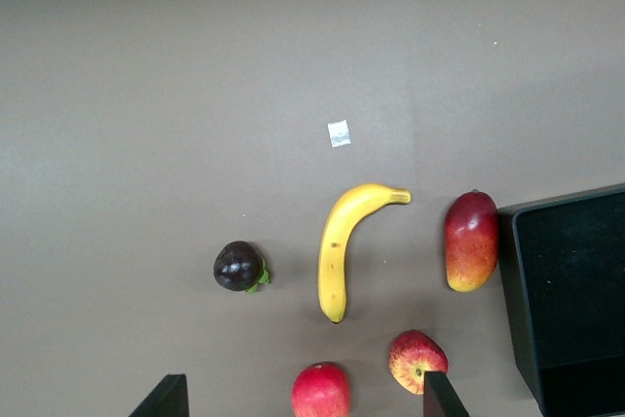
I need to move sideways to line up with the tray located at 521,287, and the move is 20.8 cm right.
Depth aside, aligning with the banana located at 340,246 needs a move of 1.9 cm right and 1.5 cm up.
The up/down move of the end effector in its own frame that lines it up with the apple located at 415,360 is 11.8 cm down.
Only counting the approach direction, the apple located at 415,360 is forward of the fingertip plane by 29.8 cm.
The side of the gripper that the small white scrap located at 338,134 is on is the right.
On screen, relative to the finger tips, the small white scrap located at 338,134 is higher.
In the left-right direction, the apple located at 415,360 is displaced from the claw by 10.6 cm right.
